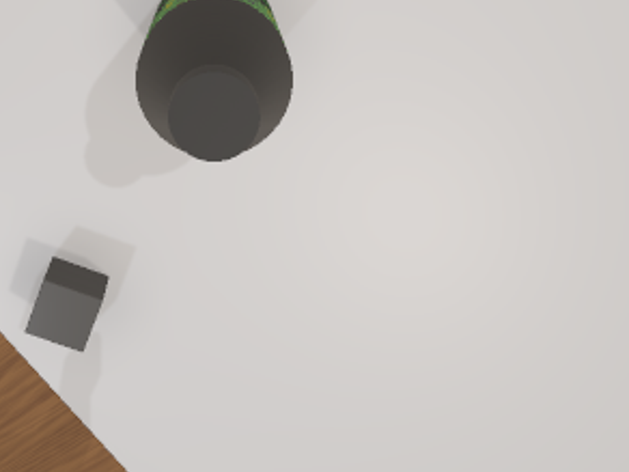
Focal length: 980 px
1. What's nearer the camera in this picture, the bottle located at 214,48 or the block located at 67,304?
the bottle
2. I want to know how far the spot at 104,63 is from the camera.
485 millimeters
3. Check whether the distance from the camera to the spot at 604,283 is below 1200 millimeters.
yes
4. How far does the spot at 65,132 lie from the point of view of this shot?
495 millimeters
5. Distance of the spot at 563,102 from the lens?
516 millimeters
6. Any idea how far the block located at 67,304 is from the bottle located at 214,48?
209 millimeters
7. Guess how far the spot at 59,238 is from the lens.
515 millimeters
8. If you stretched a string from the spot at 604,283 straight to the spot at 563,102, how long would it be?
105 millimeters
